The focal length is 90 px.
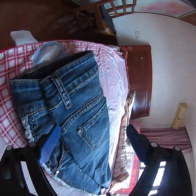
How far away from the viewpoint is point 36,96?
0.324 feet

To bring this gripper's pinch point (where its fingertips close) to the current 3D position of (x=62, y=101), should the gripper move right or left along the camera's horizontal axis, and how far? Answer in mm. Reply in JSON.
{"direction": "left", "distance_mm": 43}

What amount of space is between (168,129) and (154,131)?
1.668 ft

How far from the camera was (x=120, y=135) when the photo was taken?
3.383 ft

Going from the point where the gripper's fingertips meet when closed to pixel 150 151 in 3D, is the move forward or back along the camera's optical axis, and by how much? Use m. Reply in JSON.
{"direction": "back", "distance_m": 0.067}

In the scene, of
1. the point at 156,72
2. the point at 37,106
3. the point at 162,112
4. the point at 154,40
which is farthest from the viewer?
the point at 162,112

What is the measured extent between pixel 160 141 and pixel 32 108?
2872mm

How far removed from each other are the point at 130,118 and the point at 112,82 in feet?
6.440

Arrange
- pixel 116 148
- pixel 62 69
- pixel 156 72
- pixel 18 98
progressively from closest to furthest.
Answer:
pixel 18 98 → pixel 62 69 → pixel 116 148 → pixel 156 72

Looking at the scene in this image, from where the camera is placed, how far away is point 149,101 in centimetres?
201.2

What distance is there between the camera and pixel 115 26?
142.9 cm

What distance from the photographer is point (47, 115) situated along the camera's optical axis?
115 mm

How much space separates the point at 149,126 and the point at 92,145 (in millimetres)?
2781

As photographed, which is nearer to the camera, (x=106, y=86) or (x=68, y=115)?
(x=68, y=115)

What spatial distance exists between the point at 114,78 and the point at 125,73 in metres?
0.742

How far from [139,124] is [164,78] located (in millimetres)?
1267

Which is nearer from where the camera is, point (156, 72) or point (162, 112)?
point (156, 72)

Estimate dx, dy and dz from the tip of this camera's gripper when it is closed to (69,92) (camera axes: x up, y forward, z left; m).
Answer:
(0.049, 0.007, 0.036)

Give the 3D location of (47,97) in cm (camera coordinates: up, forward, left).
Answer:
(0.2, 11.0, 6.6)

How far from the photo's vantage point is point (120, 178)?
2.334 ft

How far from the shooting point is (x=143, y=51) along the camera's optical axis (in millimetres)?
1493

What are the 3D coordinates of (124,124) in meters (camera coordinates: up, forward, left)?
(-0.344, 1.159, -0.349)

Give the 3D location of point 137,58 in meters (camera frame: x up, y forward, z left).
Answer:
(0.769, 1.589, -0.769)

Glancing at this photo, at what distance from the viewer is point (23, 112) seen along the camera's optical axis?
0.081 metres

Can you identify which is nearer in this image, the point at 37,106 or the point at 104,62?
the point at 37,106

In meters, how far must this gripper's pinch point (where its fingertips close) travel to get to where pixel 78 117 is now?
0.041

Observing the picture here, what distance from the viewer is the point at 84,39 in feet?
2.769
